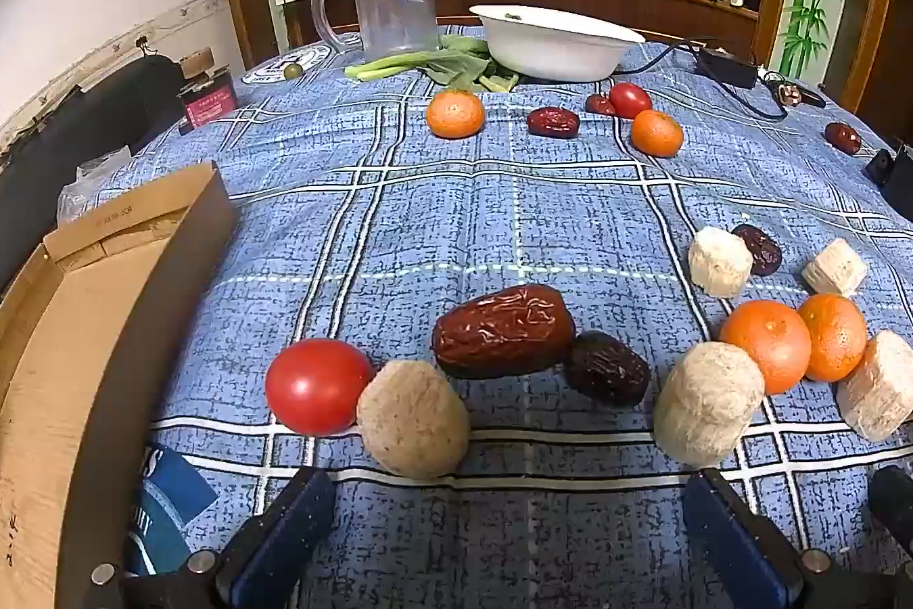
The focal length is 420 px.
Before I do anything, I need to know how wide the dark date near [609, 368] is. roughly 1.0 inches
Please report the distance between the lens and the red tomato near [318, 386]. The depth is 4.1 inches.
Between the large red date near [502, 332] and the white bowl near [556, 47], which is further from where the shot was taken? The white bowl.
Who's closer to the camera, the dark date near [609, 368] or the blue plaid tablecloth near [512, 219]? The dark date is the nearer one.
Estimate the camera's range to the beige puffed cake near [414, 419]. 4.0 inches, roughly.
